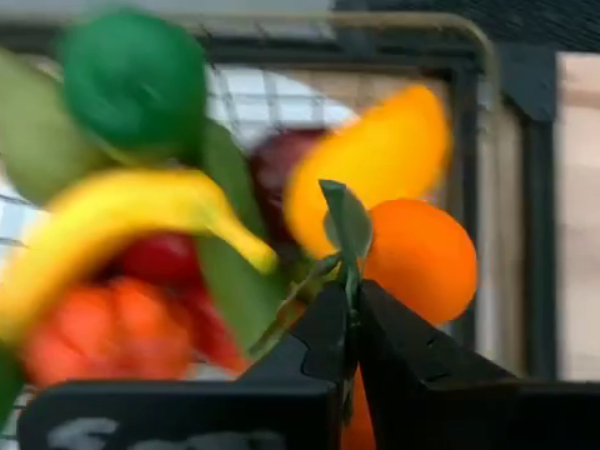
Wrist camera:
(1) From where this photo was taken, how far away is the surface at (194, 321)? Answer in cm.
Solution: 21.5 cm
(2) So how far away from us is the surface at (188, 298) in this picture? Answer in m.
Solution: 0.219 m
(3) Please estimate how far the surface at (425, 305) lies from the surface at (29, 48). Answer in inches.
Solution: 14.7 in
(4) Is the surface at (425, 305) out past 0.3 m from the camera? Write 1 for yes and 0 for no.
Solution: 0
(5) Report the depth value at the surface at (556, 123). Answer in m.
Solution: 0.288 m
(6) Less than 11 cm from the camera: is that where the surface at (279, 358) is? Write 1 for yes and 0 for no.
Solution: 1
